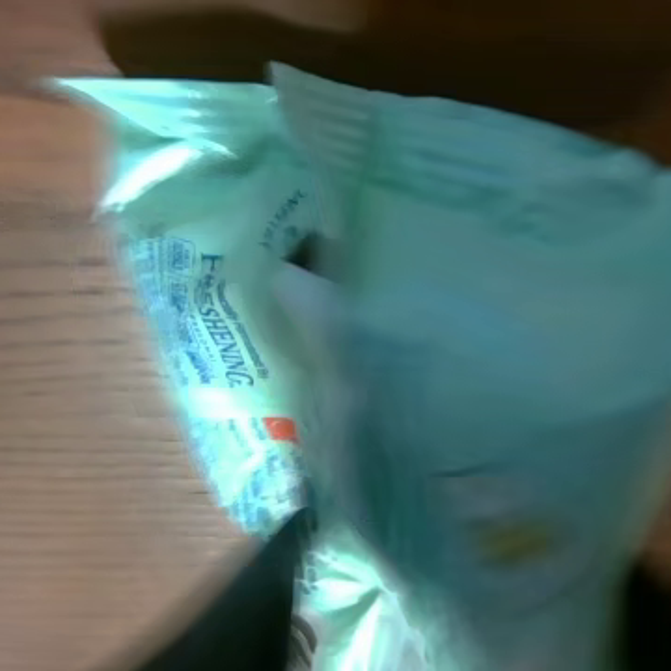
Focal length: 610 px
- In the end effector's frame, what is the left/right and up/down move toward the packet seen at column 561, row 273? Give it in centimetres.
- Move 2.1 cm right and 4.2 cm up.
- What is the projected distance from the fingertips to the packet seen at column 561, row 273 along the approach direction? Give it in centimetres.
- 1.3 cm more.
